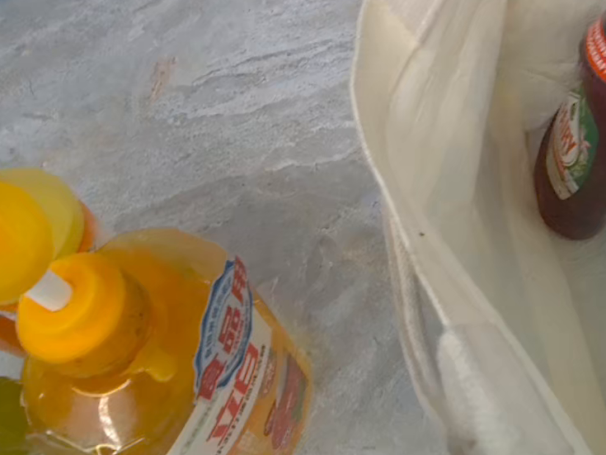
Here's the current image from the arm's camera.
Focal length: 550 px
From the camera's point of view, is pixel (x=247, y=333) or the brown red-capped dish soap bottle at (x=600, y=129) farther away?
the brown red-capped dish soap bottle at (x=600, y=129)
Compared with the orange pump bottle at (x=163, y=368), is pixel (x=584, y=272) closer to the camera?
no
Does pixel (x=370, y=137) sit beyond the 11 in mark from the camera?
no
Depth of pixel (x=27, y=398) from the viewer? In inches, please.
8.9 in
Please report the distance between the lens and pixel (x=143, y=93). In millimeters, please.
533 mm
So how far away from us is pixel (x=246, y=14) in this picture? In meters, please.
0.556 m
